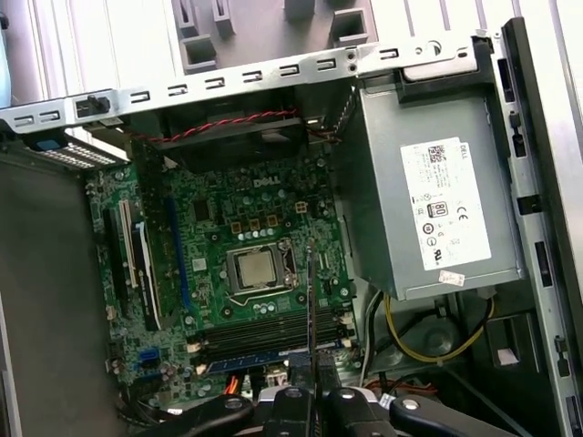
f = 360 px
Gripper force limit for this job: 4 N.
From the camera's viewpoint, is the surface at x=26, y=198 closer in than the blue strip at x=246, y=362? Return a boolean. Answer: True
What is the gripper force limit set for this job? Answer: 4 N
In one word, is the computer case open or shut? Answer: Open
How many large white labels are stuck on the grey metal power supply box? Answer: There is one large white label on it.
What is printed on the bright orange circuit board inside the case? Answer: The circuit board is green, not orange; it says DELL.
